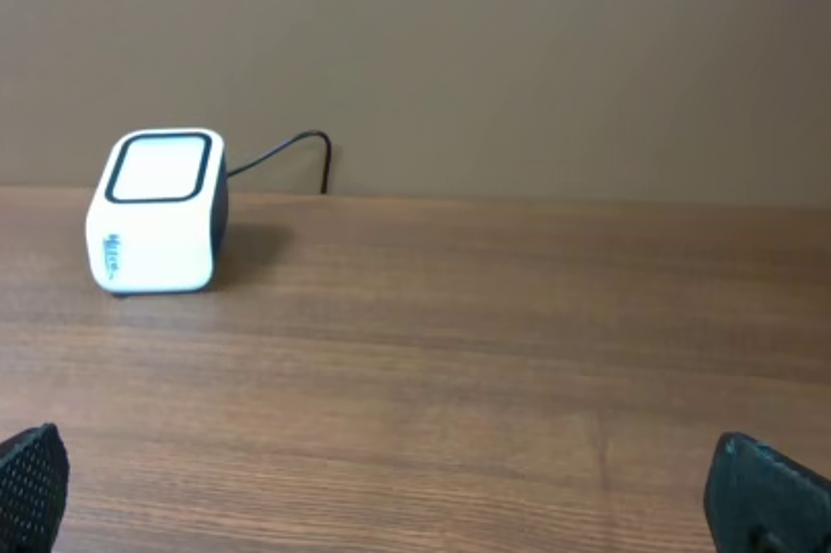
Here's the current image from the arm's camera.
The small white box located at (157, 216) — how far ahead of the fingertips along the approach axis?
~35.6 cm
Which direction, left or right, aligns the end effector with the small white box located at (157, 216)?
left
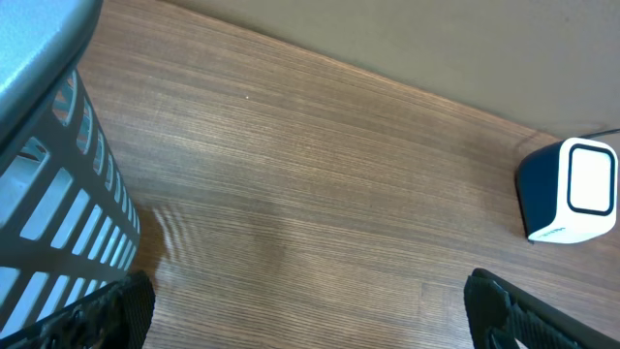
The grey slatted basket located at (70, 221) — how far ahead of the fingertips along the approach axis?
~4.8 cm
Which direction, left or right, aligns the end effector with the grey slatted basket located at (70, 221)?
left
